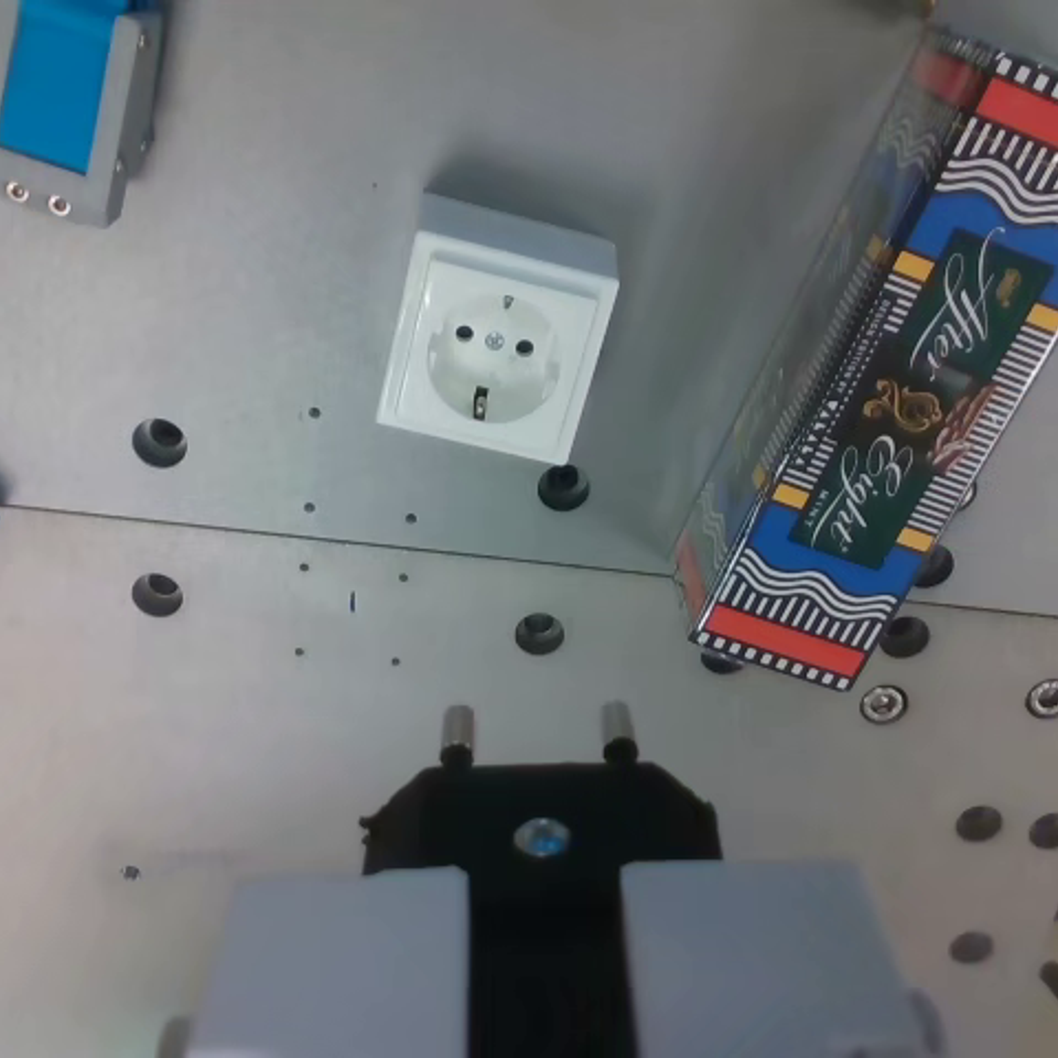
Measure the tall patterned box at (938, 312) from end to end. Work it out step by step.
Actual size ≈ 18.9 cm
Opposite edges: (764, 665), (1057, 72)
Apparent size = √((1057 - 764)² + (665 - 72)²) = 661 px
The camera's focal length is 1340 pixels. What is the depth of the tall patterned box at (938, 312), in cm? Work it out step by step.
Depth = focal length × actual size / apparent size = 1340 × 18.9 / 661 = 38.3 cm
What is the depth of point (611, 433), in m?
0.457
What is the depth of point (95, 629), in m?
0.489
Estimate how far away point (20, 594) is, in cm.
48.2
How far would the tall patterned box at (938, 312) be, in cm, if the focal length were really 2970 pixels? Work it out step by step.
Depth = focal length × actual size / apparent size = 2970 × 18.9 / 661 = 84.9 cm
